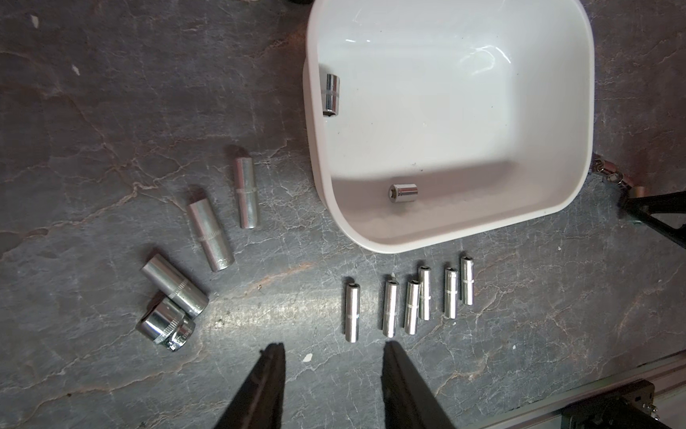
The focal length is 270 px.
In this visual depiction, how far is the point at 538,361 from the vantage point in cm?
35.1

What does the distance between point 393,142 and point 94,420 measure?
0.29 meters

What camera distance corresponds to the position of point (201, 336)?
201 millimetres

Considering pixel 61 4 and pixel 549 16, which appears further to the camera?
pixel 549 16

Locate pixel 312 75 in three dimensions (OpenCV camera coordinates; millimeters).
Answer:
(-17, -71, 143)

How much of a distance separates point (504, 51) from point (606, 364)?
44.4cm

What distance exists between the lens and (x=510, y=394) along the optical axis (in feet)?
1.11

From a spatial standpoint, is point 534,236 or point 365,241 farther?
point 534,236

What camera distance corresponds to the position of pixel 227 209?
19.7cm

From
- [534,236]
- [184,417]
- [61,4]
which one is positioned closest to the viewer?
[61,4]

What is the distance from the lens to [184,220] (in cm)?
18.7

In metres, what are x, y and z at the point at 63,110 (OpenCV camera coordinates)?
(-0.173, -0.060, 0.155)

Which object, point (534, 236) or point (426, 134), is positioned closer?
point (426, 134)

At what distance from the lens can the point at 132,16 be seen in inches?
6.36

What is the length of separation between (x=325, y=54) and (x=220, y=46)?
3.06 inches

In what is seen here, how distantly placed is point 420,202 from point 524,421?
1.028 feet

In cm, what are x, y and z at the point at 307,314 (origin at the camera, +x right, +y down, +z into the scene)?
(-3.0, 8.0, 23.0)

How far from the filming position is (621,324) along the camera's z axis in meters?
0.41

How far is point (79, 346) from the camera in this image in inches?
6.81

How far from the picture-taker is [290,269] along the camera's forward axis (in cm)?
22.0

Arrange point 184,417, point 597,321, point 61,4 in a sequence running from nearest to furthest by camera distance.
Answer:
point 61,4, point 184,417, point 597,321

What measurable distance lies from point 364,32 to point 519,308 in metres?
0.33
